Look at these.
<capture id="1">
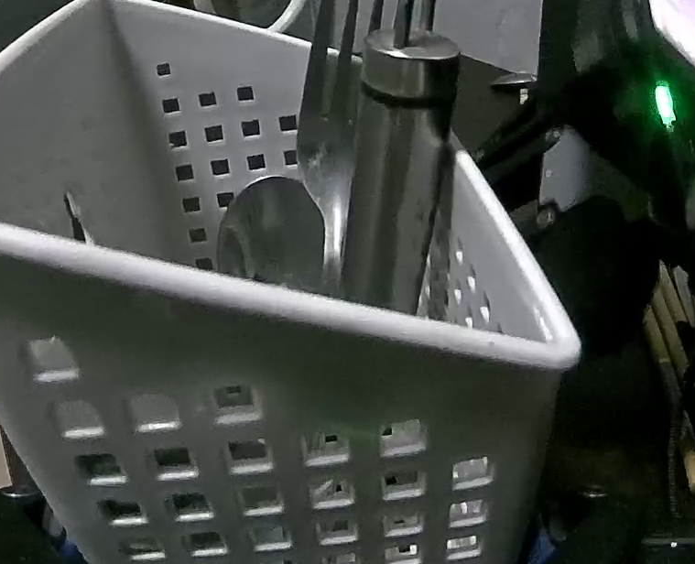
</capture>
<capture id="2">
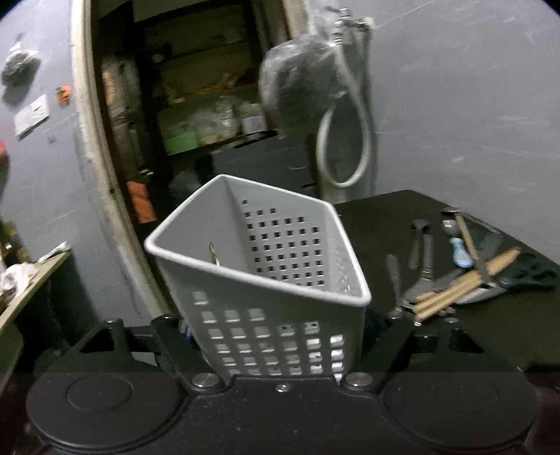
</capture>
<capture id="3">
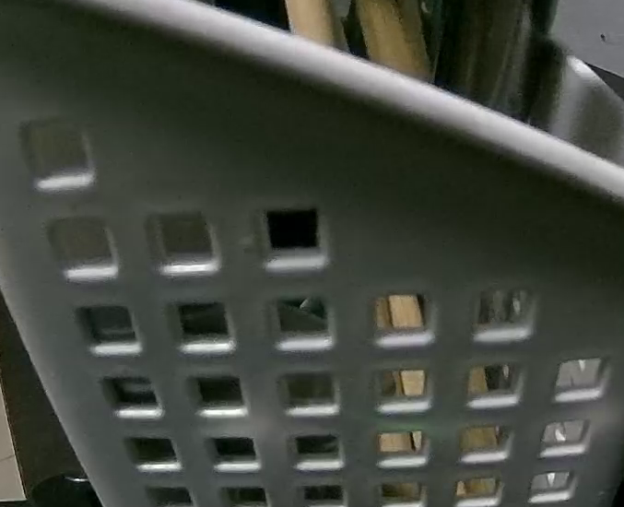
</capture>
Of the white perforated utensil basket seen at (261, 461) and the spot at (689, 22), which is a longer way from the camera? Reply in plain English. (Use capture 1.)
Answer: Of the pair the white perforated utensil basket seen at (261, 461) and the spot at (689, 22), the one farther out is the spot at (689, 22).
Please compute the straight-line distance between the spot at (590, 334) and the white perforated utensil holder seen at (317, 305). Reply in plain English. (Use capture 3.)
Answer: Going straight from the spot at (590, 334) to the white perforated utensil holder seen at (317, 305) covers 27 mm.
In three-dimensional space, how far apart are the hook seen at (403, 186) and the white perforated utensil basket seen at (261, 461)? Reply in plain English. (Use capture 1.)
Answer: The actual distance between the hook seen at (403, 186) and the white perforated utensil basket seen at (261, 461) is close to 69 mm.
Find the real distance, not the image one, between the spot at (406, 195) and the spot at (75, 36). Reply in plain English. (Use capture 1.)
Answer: The actual distance between the spot at (406, 195) and the spot at (75, 36) is close to 78 mm.
